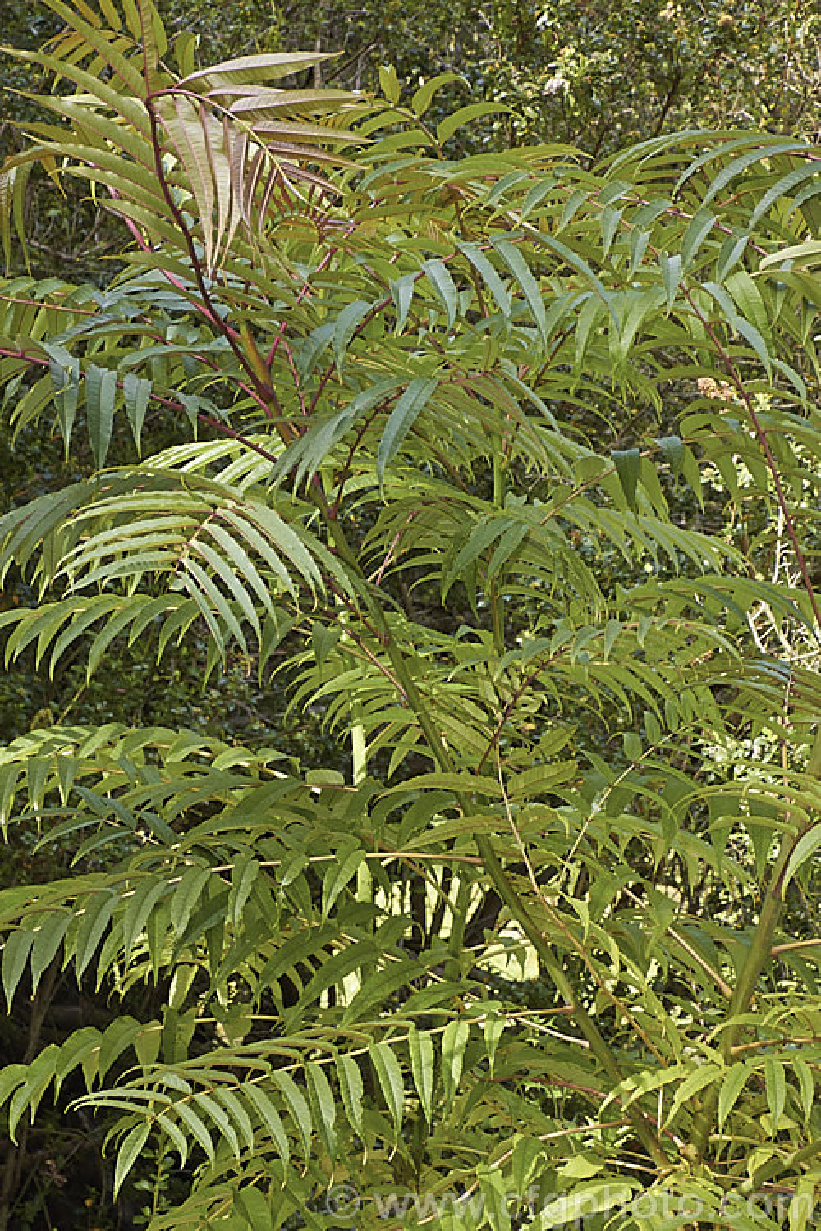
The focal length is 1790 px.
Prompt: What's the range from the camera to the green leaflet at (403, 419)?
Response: 1.6 meters.

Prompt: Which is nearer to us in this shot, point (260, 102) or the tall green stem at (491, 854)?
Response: Point (260, 102).

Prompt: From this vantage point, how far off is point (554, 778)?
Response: 1.9 meters.

